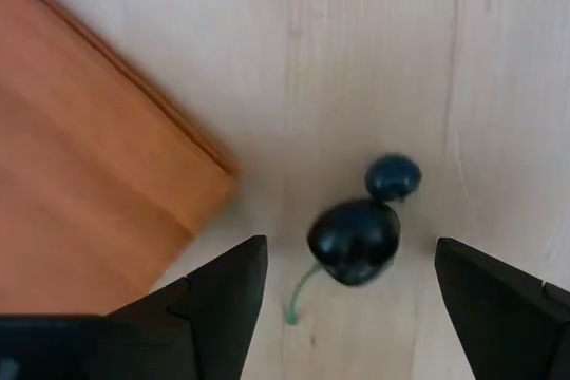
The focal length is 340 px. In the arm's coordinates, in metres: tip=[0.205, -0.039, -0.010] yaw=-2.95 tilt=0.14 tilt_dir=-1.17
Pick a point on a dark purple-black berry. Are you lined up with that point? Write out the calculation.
Dark purple-black berry: pixel (354, 242)
Spot straight below the gripper: (352, 252)
Gap right in the image ≈ -0.001 m
Gap up in the image ≈ 0.007 m
Image right, in the arm's axes = (cos(yaw), sin(yaw)) = (cos(-2.95), sin(-2.95)) = (-0.982, -0.190)
Image up, in the arm's axes = (-sin(yaw), cos(yaw)) = (0.190, -0.982)
Move = gap right · image right + gap up · image up = -0.001 · (-0.982, -0.190) + 0.007 · (0.190, -0.982) = (0.002, -0.007) m
New position = tip + move = (0.205, -0.039) + (0.002, -0.007) = (0.207, -0.046) m
Distance to move = √(0.002² + (-0.007)²) = 0.007 m
Lined up (within 0.02 m)? 0.007 < 0.02, so yes
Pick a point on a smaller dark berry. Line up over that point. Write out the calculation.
Smaller dark berry: pixel (393, 176)
Spot straight below the gripper: (352, 252)
Gap right in the image ≈ 0.011 m
Gap up in the image ≈ 0.025 m
Image right, in the arm's axes = (cos(yaw), sin(yaw)) = (cos(-2.95), sin(-2.95)) = (-0.982, -0.190)
Image up, in the arm's axes = (-sin(yaw), cos(yaw)) = (0.190, -0.982)
Move = gap right · image right + gap up · image up = 0.011 · (-0.982, -0.190) + 0.025 · (0.190, -0.982) = (-0.006, -0.027) m
New position = tip + move = (0.205, -0.039) + (-0.006, -0.027) = (0.199, -0.066) m
Distance to move = √((-0.006)² + (-0.027)²) = 0.028 m
Already lined up (within 0.02 m)? 0.028 ≥ 0.02, so no
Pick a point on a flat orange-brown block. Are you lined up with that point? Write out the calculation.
Flat orange-brown block: pixel (75, 158)
Spot straight below the gripper: (352, 252)
Gap right in the image ≈ -0.084 m
Gap up in the image ≈ 0.031 m
Image right, in the arm's axes = (cos(yaw), sin(yaw)) = (cos(-2.95), sin(-2.95)) = (-0.982, -0.190)
Image up, in the arm's axes = (-sin(yaw), cos(yaw)) = (0.190, -0.982)
Move = gap right · image right + gap up · image up = -0.084 · (-0.982, -0.190) + 0.031 · (0.190, -0.982) = (0.088, -0.014) m
New position = tip + move = (0.205, -0.039) + (0.088, -0.014) = (0.293, -0.053) m
Distance to move = √(0.088² + (-0.014)²) = 0.089 m
Lined up (within 0.02 m)? 0.089 ≥ 0.02, so no
